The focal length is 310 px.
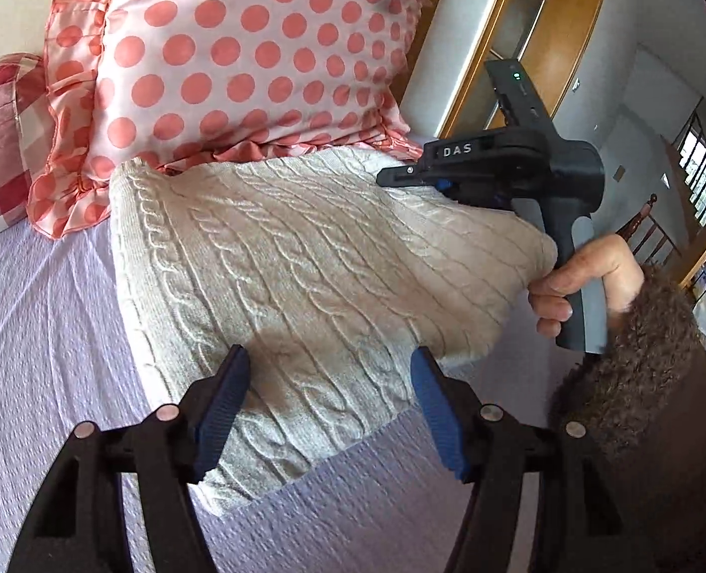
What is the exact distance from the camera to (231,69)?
0.696ft

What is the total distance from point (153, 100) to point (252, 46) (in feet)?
0.34

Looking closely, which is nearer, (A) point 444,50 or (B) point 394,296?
(B) point 394,296

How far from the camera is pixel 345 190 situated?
0.23 m

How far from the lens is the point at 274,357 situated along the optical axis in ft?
0.39

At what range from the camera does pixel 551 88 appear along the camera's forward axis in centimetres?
117.3

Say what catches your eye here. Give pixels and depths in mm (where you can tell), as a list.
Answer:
- lilac bedsheet [22,351]
- polka-dot pillow [243,50]: 207 mm
- cream cable-knit sweater [294,271]

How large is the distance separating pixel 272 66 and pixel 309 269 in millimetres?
229

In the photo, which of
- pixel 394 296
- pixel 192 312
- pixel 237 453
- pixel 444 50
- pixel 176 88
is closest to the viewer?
pixel 237 453

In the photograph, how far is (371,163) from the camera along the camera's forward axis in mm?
269

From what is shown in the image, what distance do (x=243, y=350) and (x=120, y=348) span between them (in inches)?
3.73

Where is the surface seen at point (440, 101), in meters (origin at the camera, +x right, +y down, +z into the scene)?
(0.214, -0.433, 0.617)

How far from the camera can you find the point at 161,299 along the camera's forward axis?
0.12m

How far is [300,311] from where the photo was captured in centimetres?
13.4

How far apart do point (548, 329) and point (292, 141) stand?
33.5cm

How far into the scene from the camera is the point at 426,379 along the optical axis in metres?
0.10

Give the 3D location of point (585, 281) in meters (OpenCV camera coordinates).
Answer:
(0.145, -0.002, 0.152)

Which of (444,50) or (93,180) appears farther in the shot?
(444,50)
